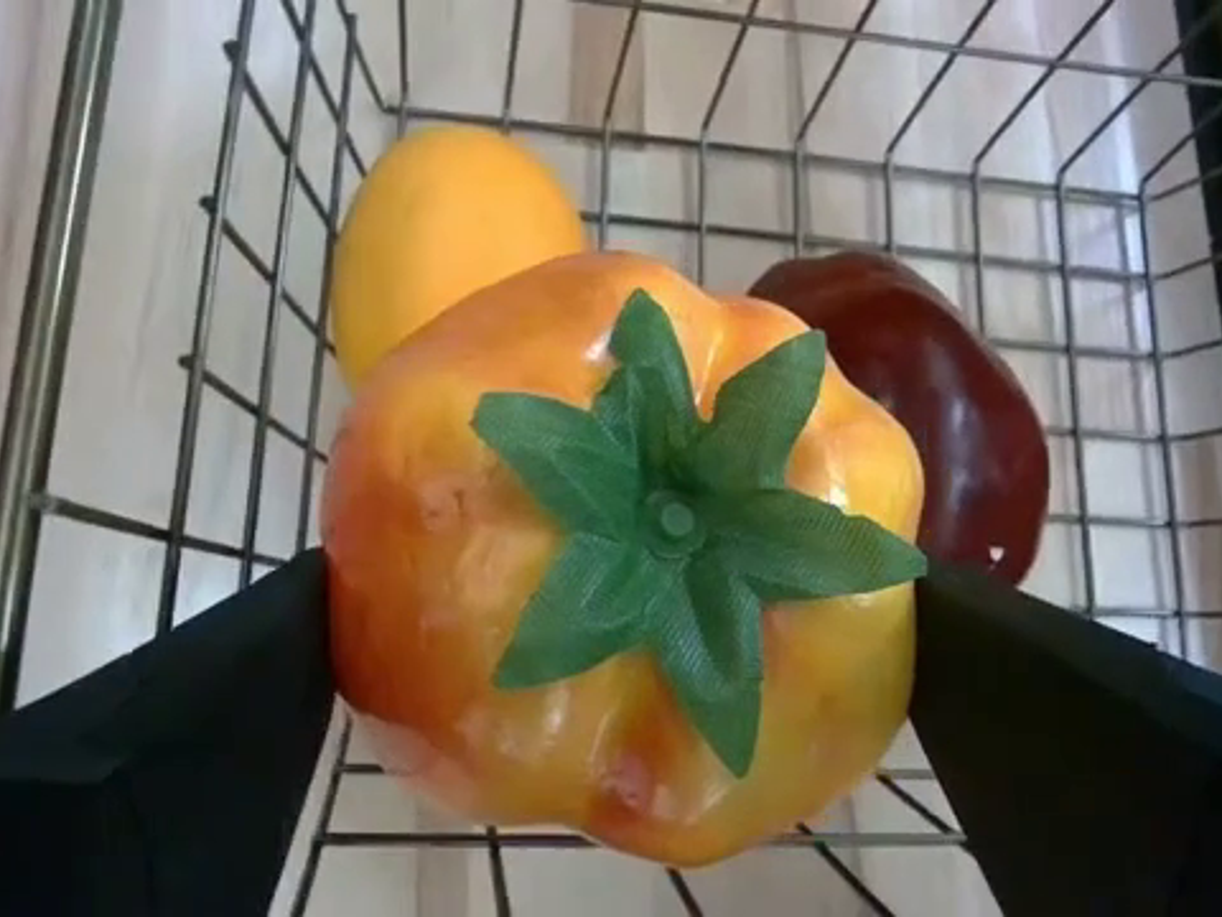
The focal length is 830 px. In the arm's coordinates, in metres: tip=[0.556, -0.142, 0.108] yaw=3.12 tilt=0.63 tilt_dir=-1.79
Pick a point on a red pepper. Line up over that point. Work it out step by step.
Red pepper: pixel (912, 357)
Where the gripper would land: (638, 595)
Error right in the picture ≈ 0.063 m
Error up in the picture ≈ 0.049 m
Picture right, in the arm's axes = (cos(yaw), sin(yaw)) = (cos(3.12), sin(3.12)) = (-1.000, 0.022)
Picture up, in the arm's axes = (-sin(yaw), cos(yaw)) = (-0.022, -1.000)
Move = error right * picture right + error up * picture up = 0.063 * (-1.000, 0.022) + 0.049 * (-0.022, -1.000) = (-0.064, -0.048) m
New position = tip + move = (0.556, -0.142) + (-0.064, -0.048) = (0.492, -0.190) m
Length of the move = sqrt((-0.064)^2 + (-0.048)^2) = 0.080 m
Lined up before the move (within 0.02 m)? 0.080 >= 0.02, so no
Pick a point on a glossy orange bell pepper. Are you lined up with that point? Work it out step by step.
Glossy orange bell pepper: pixel (625, 492)
Where the gripper would land: (638, 595)
Error right in the picture ≈ -0.007 m
Error up in the picture ≈ 0.008 m
Picture right, in the arm's axes = (cos(yaw), sin(yaw)) = (cos(3.12), sin(3.12)) = (-1.000, 0.022)
Picture up, in the arm's axes = (-sin(yaw), cos(yaw)) = (-0.022, -1.000)
Move = error right * picture right + error up * picture up = -0.007 * (-1.000, 0.022) + 0.008 * (-0.022, -1.000) = (0.007, -0.008) m
New position = tip + move = (0.556, -0.142) + (0.007, -0.008) = (0.563, -0.150) m
Length of the move = sqrt(0.007^2 + (-0.008)^2) = 0.011 m
Lined up (within 0.02 m)? 0.011 < 0.02, so yes
